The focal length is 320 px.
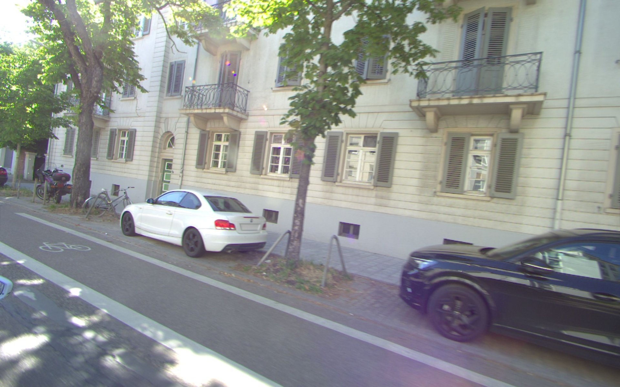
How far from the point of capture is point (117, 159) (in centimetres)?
1764

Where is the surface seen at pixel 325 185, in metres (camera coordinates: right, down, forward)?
(0.48, -0.56, 11.13)

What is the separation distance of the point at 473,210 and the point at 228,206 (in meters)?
6.52

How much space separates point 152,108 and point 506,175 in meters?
15.8

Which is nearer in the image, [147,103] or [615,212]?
[615,212]

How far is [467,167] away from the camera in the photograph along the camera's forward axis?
8913 mm

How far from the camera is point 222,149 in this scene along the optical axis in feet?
46.2

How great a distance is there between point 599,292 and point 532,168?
5.60 m

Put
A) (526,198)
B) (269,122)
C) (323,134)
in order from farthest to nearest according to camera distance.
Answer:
(269,122), (526,198), (323,134)

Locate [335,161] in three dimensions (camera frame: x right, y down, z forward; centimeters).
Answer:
(84, -135, 1089)

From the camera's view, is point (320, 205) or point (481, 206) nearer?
point (481, 206)

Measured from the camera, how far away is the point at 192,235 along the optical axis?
270 inches

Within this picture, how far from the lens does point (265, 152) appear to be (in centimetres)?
1256

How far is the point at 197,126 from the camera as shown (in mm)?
13986

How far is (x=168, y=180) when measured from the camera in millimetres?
16160

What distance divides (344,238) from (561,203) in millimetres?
5855

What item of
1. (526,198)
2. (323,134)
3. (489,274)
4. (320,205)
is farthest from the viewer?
(320,205)

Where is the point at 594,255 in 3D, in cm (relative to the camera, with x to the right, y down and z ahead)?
(380, 68, 427)

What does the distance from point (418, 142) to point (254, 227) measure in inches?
221

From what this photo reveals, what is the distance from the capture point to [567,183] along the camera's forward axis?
25.5ft

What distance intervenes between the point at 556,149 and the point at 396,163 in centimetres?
398

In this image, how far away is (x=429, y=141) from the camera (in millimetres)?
9447

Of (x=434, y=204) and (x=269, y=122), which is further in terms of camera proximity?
(x=269, y=122)
